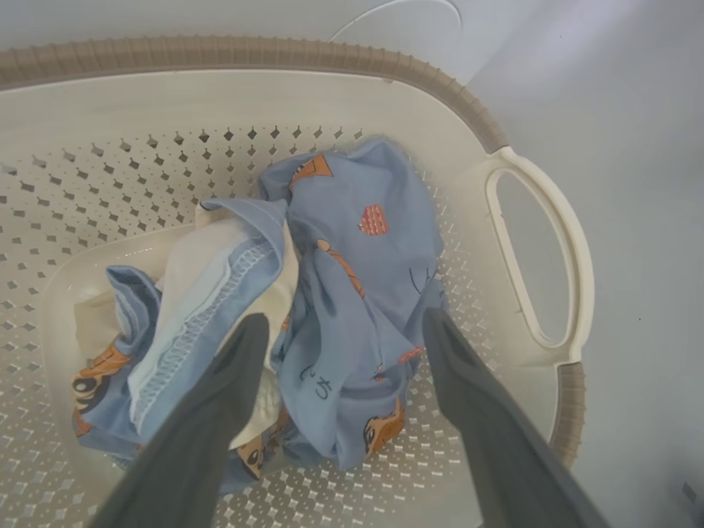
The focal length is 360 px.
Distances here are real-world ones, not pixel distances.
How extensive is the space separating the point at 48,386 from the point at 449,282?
0.28m

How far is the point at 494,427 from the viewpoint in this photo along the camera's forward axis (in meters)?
0.06

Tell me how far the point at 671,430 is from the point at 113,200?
601 millimetres

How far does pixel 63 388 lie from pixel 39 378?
0.02 metres

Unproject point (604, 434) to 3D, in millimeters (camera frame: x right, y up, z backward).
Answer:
(278, -188, -378)

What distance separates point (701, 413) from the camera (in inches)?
16.29

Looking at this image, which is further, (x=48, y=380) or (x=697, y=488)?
(x=697, y=488)

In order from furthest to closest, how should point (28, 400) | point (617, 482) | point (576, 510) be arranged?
point (617, 482) > point (28, 400) > point (576, 510)

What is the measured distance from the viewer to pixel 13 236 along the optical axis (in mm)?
198

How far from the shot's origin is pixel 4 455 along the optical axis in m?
0.19

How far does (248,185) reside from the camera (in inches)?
9.66

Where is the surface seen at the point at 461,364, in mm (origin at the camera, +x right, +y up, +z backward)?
(24, -23, -80)

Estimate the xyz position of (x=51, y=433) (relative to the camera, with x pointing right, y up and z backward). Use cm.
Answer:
(-19.7, -11.1, -22.6)

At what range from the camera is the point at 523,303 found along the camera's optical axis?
0.20 metres

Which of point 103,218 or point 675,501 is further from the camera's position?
point 675,501

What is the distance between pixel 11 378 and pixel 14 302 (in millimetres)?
46

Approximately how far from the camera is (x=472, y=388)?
7.2 cm

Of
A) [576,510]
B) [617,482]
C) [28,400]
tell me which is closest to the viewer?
[576,510]

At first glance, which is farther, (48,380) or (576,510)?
(48,380)

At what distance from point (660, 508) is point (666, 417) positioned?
101 mm

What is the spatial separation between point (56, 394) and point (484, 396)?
0.30m

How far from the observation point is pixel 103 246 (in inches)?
9.65

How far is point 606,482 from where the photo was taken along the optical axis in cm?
36.4
